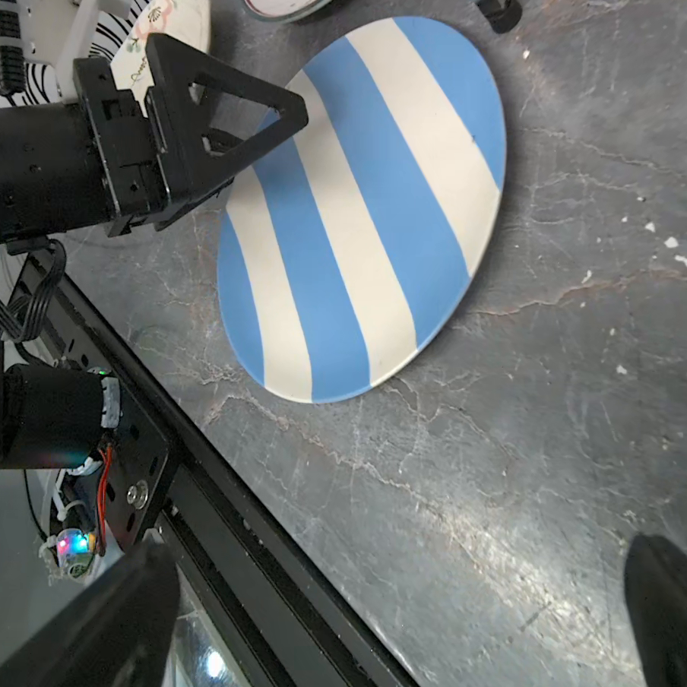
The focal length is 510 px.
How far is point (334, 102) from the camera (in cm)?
30.5
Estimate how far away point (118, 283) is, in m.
0.433
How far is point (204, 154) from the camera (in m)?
0.226
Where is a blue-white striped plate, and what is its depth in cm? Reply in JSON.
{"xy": [362, 216], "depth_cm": 26.8}
